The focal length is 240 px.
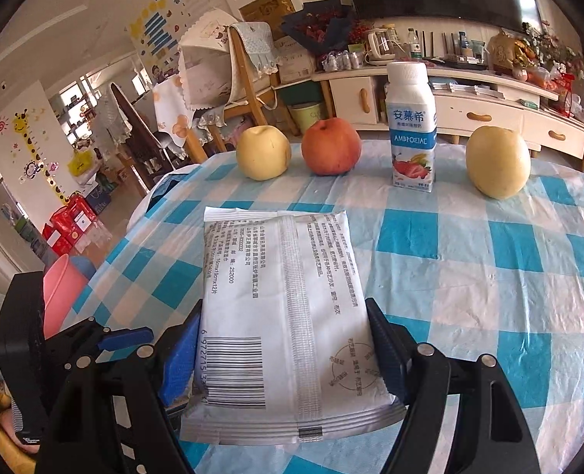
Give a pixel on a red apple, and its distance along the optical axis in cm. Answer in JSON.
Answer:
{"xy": [331, 146], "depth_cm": 26.1}

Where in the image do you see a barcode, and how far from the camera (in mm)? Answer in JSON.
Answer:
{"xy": [235, 373], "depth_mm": 82}

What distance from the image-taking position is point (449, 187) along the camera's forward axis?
0.719 feet

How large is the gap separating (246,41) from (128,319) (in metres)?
1.35

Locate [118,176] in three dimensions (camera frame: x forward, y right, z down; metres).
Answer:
(2.756, -2.566, -0.904)

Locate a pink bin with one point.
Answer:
[59, 290]

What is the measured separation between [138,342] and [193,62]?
4.836 ft

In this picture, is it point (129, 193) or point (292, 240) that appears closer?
point (292, 240)

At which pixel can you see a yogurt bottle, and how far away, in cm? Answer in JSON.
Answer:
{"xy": [411, 128], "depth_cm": 18.7}

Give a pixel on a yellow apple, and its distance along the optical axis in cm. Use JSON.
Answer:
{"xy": [262, 152], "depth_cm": 30.0}

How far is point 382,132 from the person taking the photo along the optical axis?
4.057ft

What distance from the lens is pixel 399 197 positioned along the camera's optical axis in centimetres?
23.3

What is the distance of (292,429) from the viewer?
0.07 meters

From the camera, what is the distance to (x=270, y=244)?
12.6 cm

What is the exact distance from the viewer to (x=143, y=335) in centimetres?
18.2

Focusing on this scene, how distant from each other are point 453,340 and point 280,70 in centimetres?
165.6

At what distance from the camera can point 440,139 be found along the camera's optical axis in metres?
1.06

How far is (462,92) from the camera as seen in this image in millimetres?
801

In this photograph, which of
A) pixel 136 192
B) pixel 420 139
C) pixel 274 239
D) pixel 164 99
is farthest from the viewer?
pixel 136 192

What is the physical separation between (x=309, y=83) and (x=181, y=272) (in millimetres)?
1394

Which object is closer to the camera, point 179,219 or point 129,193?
point 179,219

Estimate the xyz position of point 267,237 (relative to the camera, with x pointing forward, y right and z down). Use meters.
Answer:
(0.130, -0.013, 0.000)
